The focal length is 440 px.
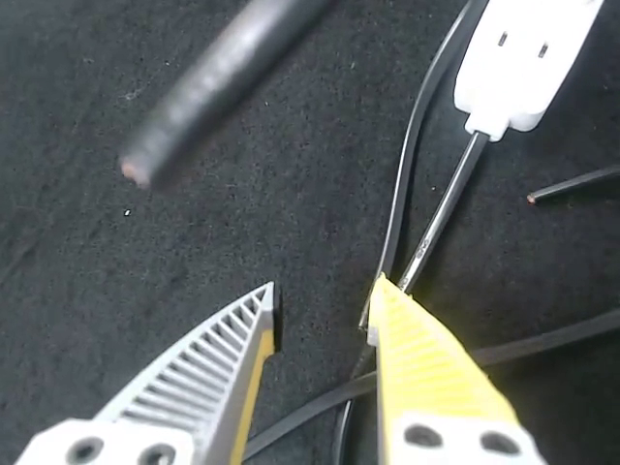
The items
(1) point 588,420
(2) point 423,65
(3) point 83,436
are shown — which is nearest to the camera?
(3) point 83,436

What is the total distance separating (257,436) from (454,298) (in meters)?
0.08

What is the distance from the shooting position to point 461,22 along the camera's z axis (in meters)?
0.15

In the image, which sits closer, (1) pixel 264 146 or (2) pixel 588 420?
(2) pixel 588 420

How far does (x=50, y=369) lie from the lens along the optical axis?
0.17 m

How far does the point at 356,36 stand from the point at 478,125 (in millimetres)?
58

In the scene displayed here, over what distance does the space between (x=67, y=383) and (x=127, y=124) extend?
0.10 meters

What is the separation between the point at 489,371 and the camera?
131 millimetres

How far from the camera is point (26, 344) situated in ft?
0.56

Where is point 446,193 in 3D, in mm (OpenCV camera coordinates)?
(44, -13, 140)

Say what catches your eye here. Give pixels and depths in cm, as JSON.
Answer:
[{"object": "white outlet socket", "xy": [523, 57], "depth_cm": 12.8}]

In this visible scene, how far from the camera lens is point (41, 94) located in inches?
7.55

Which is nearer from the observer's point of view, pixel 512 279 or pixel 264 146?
pixel 512 279

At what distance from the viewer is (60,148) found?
184 millimetres

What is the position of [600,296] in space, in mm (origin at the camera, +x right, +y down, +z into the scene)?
(85, 18, 128)

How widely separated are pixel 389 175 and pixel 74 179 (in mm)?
127

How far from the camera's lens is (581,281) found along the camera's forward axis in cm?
12.9

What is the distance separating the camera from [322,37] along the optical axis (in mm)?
165
